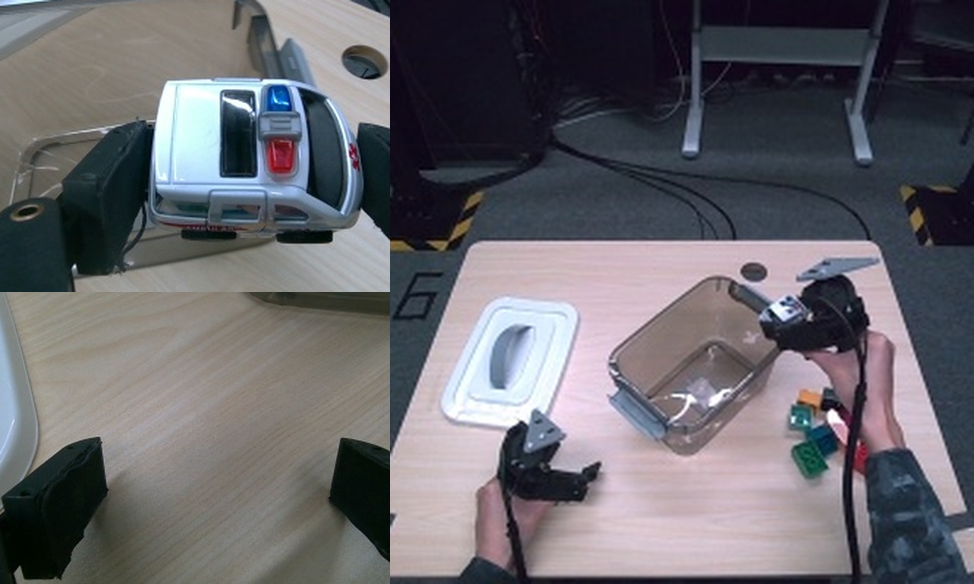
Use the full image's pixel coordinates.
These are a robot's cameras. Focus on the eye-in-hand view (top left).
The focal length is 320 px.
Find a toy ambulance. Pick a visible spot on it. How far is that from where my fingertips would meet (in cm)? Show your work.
Where the fingertips would meet: pixel (248, 140), depth ≈ 11.2 cm
Toy ambulance: pixel (254, 156), depth ≈ 7.8 cm
Ahead = object depth - fingertip depth = 7.8 - 11.2 = -3.4 cm
Right of the fingertips ≈ -0.1 cm
Down from the fingertips ≈ 0.2 cm
Straight-line distance = √(ahead² + right² + down²) = √((-3.4)² + (-0.1)² + 0.2²) = 3.4 cm
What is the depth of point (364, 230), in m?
0.25
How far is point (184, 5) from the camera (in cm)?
21.4
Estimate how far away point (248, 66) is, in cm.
21.9
